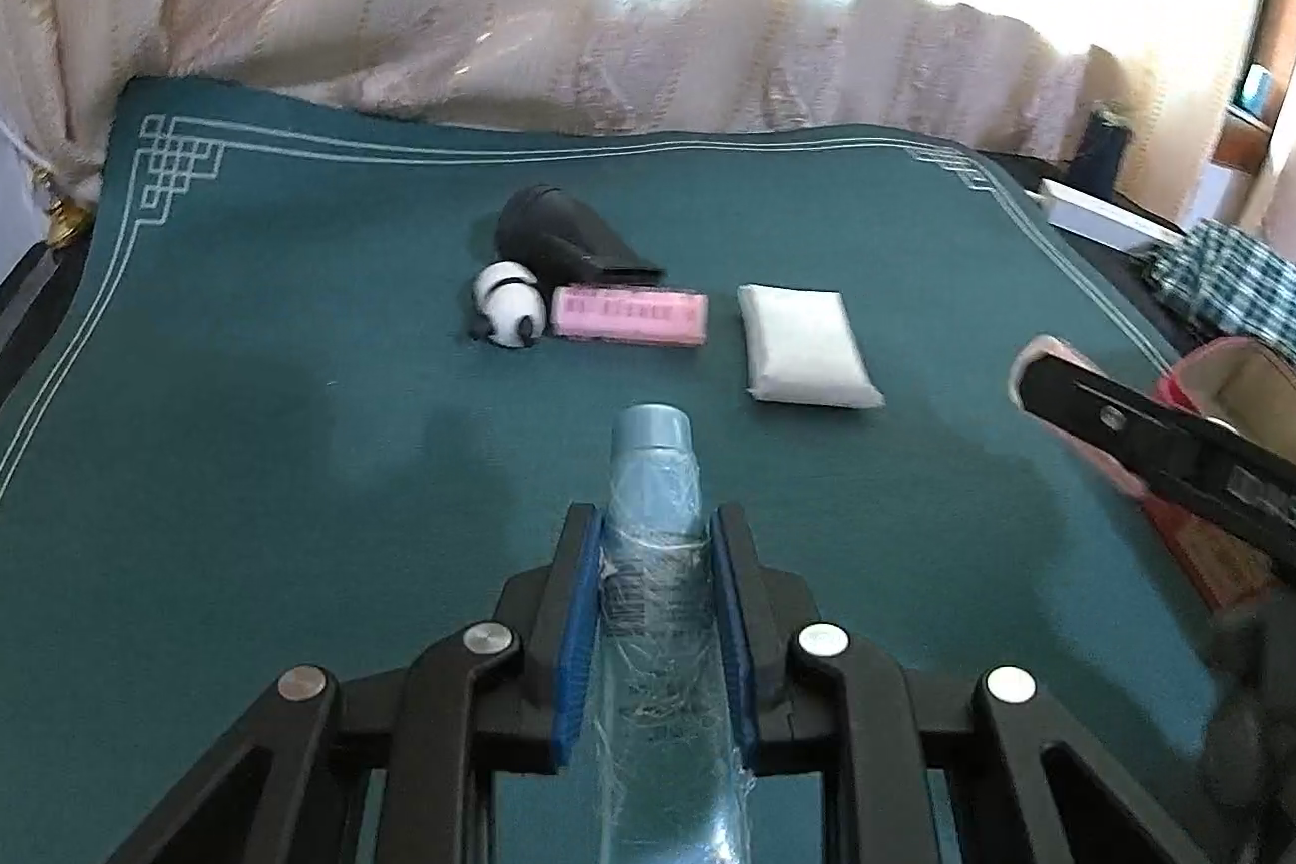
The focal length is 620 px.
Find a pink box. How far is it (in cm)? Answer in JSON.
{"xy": [633, 314], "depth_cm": 28.7}
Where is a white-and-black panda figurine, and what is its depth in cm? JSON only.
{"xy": [510, 310], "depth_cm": 28.0}
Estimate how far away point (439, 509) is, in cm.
22.2
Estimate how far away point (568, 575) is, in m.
0.090
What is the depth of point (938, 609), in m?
0.201
